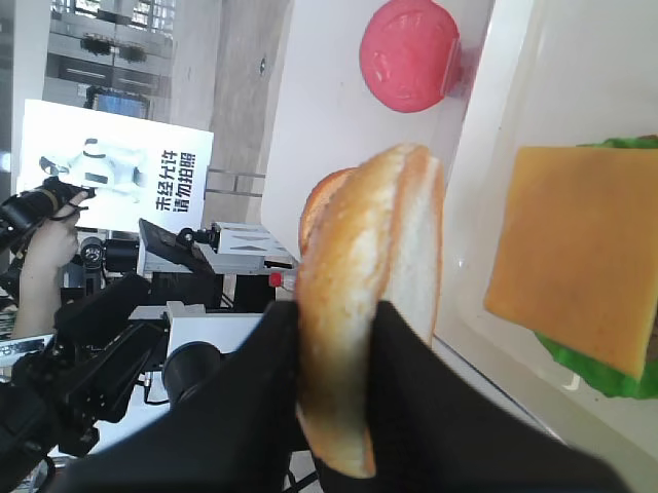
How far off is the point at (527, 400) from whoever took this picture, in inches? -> Maybe 11.0 inches.
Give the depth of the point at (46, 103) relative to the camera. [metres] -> Its depth is about 2.500 metres.
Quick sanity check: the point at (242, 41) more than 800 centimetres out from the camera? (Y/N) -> N.
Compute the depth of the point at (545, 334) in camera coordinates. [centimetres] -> About 23.2 centimetres.
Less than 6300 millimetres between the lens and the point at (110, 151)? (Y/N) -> Y.
